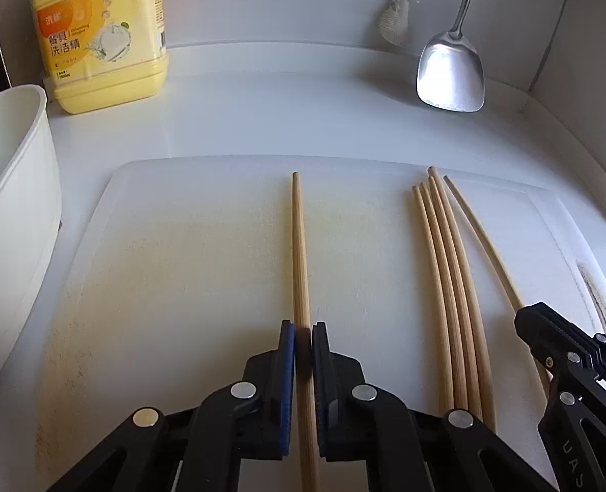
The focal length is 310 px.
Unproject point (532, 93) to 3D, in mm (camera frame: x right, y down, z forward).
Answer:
(385, -259, 374)

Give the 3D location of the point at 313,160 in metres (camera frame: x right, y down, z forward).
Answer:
(0.007, -0.058, 0.207)

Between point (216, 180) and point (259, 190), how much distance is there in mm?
29

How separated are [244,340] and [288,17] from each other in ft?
1.152

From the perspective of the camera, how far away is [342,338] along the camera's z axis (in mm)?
131

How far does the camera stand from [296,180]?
18.9cm

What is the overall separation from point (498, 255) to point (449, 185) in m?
0.062

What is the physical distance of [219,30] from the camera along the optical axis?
0.968 feet

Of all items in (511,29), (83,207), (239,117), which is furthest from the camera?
(511,29)

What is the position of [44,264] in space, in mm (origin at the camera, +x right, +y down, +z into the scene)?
(-147, 9, 133)

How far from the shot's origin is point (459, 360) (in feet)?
0.403

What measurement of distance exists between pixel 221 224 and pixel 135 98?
227mm

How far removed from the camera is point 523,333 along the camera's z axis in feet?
0.412

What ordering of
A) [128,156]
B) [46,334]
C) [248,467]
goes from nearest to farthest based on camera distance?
[248,467], [46,334], [128,156]

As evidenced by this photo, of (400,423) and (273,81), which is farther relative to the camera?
(273,81)

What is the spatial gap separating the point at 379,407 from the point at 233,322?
0.082 meters

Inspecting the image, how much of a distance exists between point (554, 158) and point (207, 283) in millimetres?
450

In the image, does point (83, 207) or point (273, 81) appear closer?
point (83, 207)

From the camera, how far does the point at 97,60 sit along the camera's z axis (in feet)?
0.715

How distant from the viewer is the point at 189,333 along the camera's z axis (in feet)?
0.414

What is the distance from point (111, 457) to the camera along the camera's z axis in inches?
1.79

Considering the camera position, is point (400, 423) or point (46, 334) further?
point (46, 334)

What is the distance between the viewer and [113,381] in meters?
0.107
